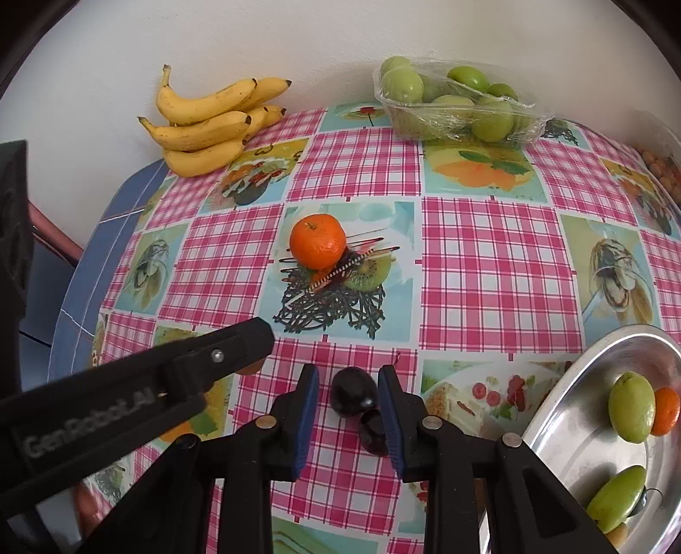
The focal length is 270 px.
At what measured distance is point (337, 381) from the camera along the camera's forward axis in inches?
5.81

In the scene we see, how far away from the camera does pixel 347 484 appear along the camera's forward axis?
0.13 meters

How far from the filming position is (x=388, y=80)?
21.1 cm

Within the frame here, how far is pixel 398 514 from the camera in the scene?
0.360 feet

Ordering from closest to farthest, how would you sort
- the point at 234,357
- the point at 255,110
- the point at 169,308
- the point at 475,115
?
1. the point at 234,357
2. the point at 475,115
3. the point at 169,308
4. the point at 255,110

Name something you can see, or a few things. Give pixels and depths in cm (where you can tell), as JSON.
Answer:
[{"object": "steel bowl", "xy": [558, 435]}, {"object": "mandarin", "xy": [317, 241], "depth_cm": 17.8}]

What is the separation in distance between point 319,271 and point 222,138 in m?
0.24

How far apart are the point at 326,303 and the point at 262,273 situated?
0.213 feet

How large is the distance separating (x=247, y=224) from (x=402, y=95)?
0.642 ft

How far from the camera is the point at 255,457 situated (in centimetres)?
5.8

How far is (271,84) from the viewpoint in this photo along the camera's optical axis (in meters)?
0.29

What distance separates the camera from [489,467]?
0.06 metres

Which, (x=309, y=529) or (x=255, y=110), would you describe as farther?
(x=255, y=110)

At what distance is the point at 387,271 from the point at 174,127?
36.8 cm

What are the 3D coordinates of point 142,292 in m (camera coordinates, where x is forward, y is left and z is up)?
(0.257, 0.237, -0.012)

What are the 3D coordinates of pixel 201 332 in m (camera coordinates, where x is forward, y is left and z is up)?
(0.205, 0.119, -0.045)

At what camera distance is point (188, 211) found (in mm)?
294

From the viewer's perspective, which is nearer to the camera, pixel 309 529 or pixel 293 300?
pixel 309 529
